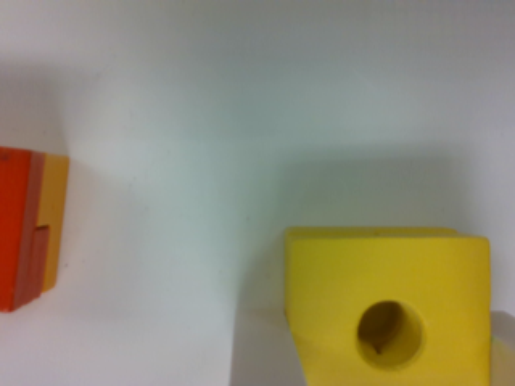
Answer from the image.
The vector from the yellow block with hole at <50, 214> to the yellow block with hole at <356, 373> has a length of 91 millimeters.
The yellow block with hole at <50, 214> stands 17 millimeters high.
